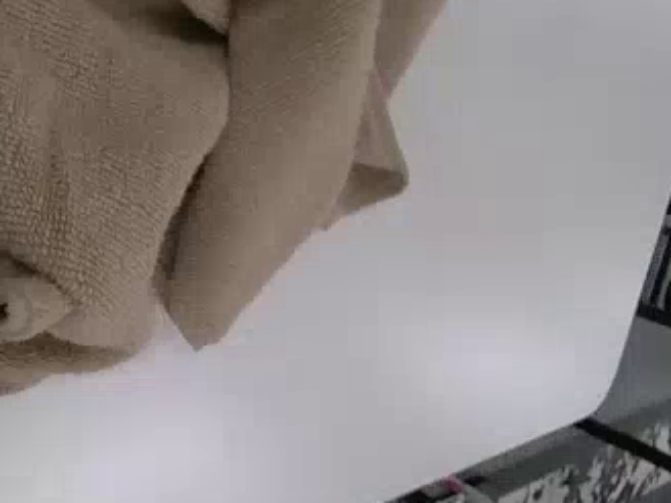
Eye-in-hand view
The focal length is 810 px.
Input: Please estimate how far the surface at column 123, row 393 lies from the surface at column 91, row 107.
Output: 6.5 inches
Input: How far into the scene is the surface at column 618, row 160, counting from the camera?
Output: 27.2 inches
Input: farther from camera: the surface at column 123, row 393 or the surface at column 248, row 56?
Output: The surface at column 123, row 393
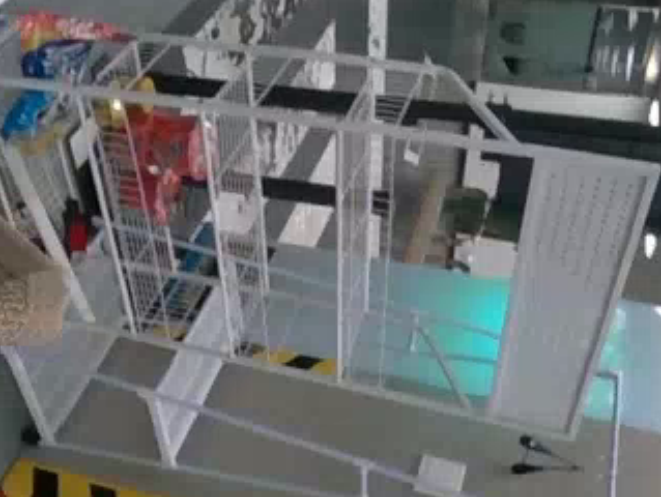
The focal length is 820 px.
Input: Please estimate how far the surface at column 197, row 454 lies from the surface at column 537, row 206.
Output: 50.0 inches
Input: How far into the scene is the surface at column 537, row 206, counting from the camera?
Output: 57.6 inches
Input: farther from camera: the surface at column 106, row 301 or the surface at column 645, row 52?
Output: The surface at column 645, row 52
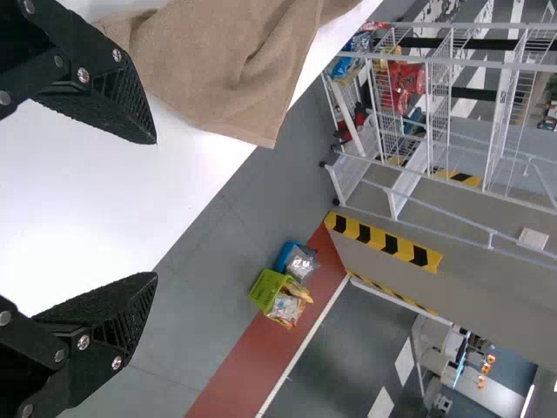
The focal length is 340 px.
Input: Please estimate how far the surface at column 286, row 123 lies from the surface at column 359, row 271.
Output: 58.6 inches
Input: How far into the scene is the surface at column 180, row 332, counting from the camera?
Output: 66.9 inches
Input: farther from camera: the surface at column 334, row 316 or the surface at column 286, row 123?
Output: The surface at column 334, row 316
